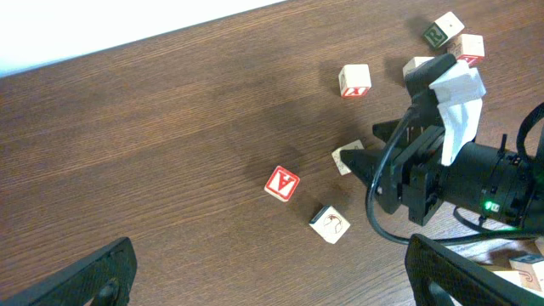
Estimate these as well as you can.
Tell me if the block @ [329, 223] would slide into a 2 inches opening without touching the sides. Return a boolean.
true
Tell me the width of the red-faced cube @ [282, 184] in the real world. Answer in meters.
0.031 meters
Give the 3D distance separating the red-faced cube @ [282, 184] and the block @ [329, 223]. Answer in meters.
0.068 meters
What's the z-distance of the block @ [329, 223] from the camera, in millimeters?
304 millimeters
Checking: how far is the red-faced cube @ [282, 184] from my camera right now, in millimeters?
311 millimeters
